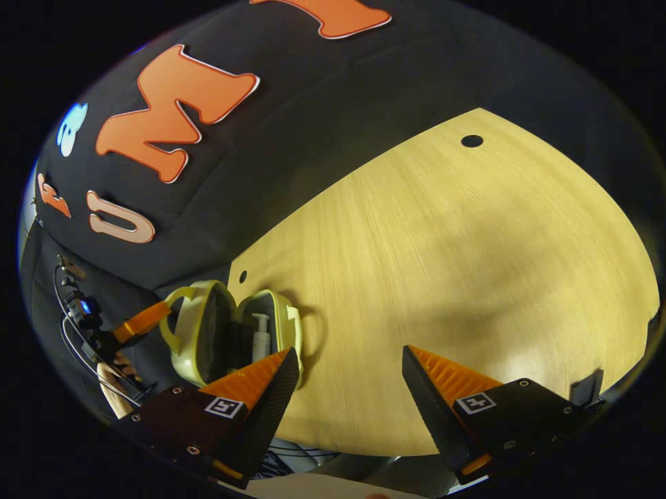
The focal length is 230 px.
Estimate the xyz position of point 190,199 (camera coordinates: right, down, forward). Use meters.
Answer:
(-0.400, -0.159, 0.514)

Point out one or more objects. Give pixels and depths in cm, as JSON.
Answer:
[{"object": "pump bottle", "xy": [258, 336], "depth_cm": 48.9}]

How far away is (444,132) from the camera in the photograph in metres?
0.448

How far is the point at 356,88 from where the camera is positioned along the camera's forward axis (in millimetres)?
384

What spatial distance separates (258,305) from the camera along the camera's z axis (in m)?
0.538

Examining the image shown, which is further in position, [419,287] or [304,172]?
[304,172]

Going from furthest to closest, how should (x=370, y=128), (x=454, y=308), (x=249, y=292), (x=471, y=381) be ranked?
(x=249, y=292)
(x=370, y=128)
(x=454, y=308)
(x=471, y=381)

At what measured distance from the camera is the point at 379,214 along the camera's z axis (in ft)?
1.605

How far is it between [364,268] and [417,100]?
0.520 meters

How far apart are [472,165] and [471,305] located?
1.071 ft

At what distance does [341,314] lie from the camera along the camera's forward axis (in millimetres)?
447

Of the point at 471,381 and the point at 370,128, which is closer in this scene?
the point at 471,381

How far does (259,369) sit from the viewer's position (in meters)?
0.114

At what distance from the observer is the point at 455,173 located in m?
0.398

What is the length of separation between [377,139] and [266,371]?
0.622m

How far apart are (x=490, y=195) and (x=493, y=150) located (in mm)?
144

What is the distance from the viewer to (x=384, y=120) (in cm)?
48.0

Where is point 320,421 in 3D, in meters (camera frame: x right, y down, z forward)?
(-0.034, 0.423, 0.344)
